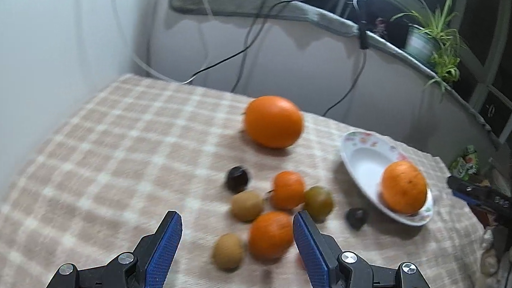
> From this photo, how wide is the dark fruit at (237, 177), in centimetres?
About 2.2 cm
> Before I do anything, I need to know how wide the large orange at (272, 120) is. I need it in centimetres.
About 7.1 cm
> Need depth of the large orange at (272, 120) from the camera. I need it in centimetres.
About 24.5 cm
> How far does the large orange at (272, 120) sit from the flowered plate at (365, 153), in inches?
About 6.8 in
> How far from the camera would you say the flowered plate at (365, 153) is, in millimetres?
About 299 mm
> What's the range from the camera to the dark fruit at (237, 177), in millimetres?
About 209 mm
